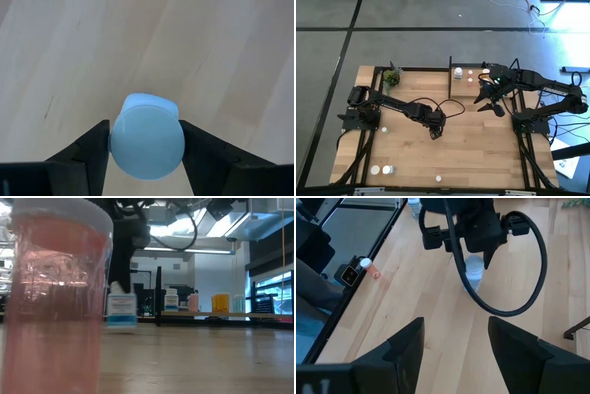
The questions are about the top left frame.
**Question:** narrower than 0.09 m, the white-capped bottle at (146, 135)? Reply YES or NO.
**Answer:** YES

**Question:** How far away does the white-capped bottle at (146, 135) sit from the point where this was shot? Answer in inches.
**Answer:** 3.7

